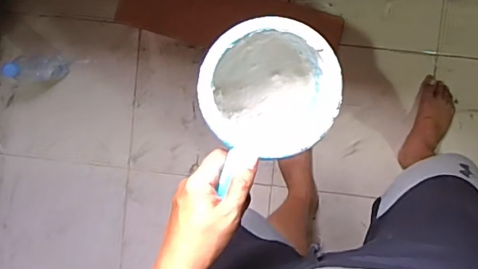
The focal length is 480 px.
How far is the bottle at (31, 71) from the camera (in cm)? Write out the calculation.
Endpoints: (0, 69), (69, 69)
Physical span ≈ 17.6 cm
Span in pixels = 69 - 0 = 69 px
Distance from the camera = focal length × physical span / span in pixels = 480 × 17.6 / 69 = 122.4 cm
